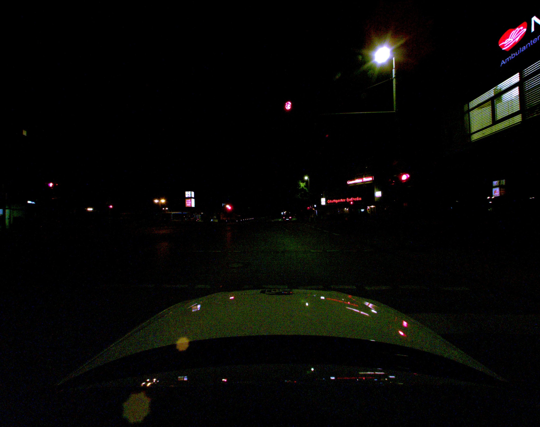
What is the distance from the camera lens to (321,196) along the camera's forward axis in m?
46.8

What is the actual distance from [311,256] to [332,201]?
1320 inches

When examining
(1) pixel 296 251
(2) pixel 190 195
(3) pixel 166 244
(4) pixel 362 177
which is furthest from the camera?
(4) pixel 362 177

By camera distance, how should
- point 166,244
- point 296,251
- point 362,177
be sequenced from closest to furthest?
point 296,251 < point 166,244 < point 362,177

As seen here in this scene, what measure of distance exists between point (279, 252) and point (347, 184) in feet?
106

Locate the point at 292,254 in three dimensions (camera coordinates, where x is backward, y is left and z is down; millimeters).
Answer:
(-7458, -701, 1545)

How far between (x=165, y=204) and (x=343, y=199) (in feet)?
97.3

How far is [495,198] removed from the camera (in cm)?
1337

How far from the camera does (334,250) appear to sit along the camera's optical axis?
824 centimetres

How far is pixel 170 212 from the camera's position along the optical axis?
4969 centimetres

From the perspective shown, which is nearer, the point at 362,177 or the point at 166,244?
the point at 166,244

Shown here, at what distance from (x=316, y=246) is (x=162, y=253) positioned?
6555mm

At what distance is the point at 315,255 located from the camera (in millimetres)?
7258

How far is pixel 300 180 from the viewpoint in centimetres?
3794

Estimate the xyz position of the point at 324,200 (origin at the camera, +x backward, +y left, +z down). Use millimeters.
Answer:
(-41815, -10513, -2313)

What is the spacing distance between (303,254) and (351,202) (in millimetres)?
25471

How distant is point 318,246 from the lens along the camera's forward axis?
9.44 meters

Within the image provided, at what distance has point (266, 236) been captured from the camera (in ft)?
46.1

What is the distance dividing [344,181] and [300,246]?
102 feet

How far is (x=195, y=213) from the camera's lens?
5293 centimetres

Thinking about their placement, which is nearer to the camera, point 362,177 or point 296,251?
point 296,251

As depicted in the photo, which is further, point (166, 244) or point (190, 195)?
point (190, 195)

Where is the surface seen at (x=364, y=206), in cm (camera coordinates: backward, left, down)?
(-3673, -1649, -95)
